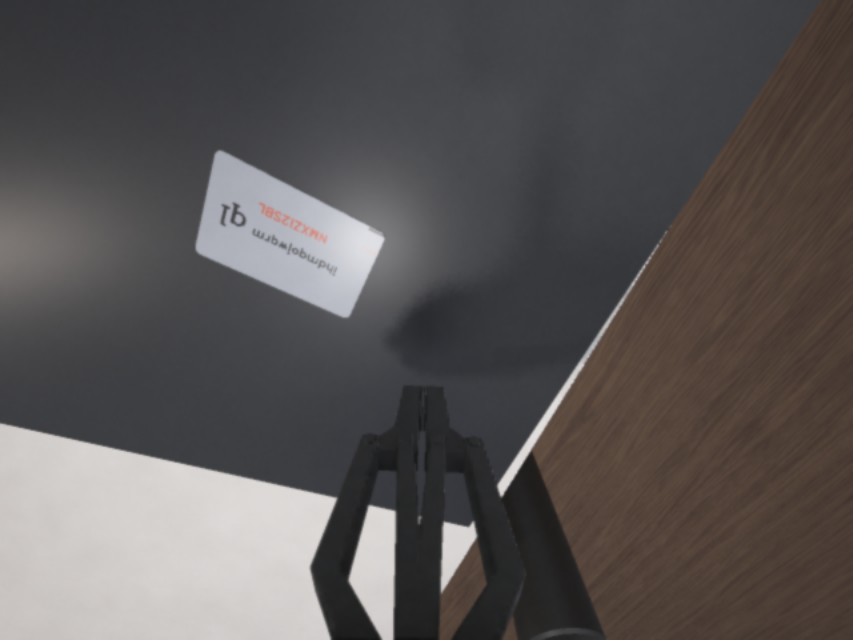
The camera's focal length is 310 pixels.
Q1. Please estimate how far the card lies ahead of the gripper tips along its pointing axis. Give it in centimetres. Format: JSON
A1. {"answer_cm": 2.9}

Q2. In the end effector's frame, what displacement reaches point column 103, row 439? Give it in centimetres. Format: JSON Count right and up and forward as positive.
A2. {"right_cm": -22.5, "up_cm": -6.1, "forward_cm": 2.7}

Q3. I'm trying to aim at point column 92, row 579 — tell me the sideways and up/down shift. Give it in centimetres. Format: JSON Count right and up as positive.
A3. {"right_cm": -31.0, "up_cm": -23.6}

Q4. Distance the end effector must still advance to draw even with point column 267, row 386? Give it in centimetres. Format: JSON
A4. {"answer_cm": 2.9}

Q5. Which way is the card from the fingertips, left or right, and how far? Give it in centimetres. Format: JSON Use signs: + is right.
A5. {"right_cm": -7.1}

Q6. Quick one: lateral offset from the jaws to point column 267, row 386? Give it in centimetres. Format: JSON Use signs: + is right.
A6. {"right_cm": -10.1}

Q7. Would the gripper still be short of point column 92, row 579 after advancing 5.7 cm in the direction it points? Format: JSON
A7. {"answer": false}

